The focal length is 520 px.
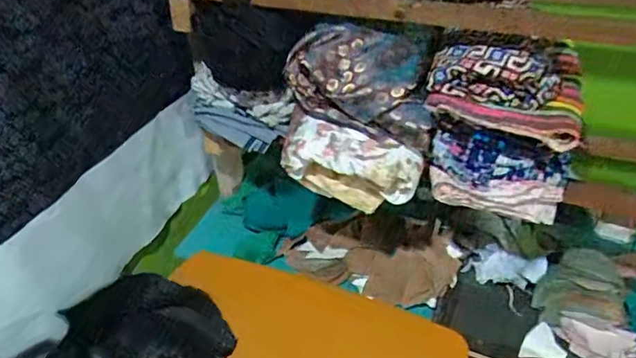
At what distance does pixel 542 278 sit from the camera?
0.899 meters

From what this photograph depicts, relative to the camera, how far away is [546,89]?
0.720 metres

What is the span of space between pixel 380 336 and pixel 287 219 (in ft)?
1.351

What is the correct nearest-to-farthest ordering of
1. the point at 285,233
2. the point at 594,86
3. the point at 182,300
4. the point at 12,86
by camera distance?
the point at 12,86
the point at 182,300
the point at 594,86
the point at 285,233

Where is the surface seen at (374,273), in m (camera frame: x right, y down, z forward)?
(0.104, 0.176, 0.967)

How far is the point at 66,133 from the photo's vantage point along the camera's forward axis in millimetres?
789

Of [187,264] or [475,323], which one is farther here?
[475,323]

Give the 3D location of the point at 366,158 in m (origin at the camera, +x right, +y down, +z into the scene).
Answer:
(0.069, -0.029, 0.745)

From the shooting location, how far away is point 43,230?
78.7cm

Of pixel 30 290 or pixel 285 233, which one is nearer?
pixel 30 290

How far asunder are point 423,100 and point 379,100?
6.4 cm

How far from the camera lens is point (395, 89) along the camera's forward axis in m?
0.730

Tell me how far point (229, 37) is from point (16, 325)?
0.554 meters

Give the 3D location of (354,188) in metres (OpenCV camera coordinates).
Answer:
(0.055, 0.015, 0.791)

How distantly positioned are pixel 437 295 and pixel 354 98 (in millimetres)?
403

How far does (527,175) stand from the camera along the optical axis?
29.38 inches

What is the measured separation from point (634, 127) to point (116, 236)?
944 mm

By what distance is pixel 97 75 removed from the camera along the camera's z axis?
0.822m

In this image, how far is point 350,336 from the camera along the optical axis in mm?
733

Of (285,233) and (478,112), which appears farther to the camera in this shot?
(285,233)

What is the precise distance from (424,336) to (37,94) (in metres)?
0.651

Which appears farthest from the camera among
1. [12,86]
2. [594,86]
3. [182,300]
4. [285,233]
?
[285,233]

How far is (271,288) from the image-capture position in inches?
29.99
